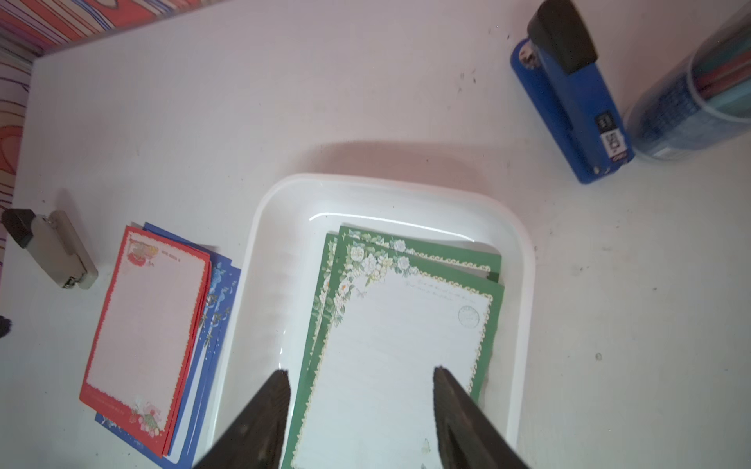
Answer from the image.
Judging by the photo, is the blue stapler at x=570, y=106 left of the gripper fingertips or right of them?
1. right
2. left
1
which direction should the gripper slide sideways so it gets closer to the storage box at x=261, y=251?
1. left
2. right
1
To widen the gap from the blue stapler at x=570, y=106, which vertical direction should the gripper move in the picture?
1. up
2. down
2
